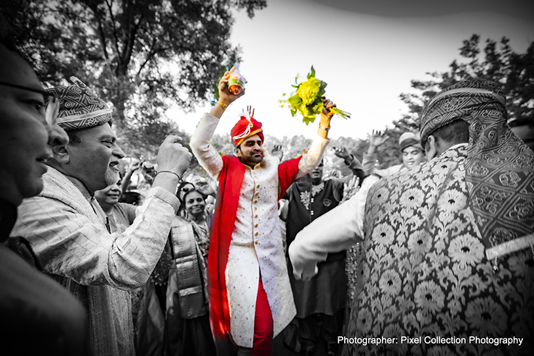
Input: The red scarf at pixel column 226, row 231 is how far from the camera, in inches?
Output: The red scarf at pixel column 226, row 231 sits 62.2 inches from the camera.
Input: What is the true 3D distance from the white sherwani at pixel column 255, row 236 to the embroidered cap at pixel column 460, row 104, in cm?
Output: The direct distance between the white sherwani at pixel column 255, row 236 and the embroidered cap at pixel column 460, row 104 works out to 105.0 centimetres.
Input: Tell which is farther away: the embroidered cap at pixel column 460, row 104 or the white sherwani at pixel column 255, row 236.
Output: Comparing the embroidered cap at pixel column 460, row 104 with the white sherwani at pixel column 255, row 236, the object at greater depth is the white sherwani.
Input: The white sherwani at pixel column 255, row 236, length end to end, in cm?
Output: The estimate for the length of the white sherwani at pixel column 255, row 236 is 117.8 centimetres.
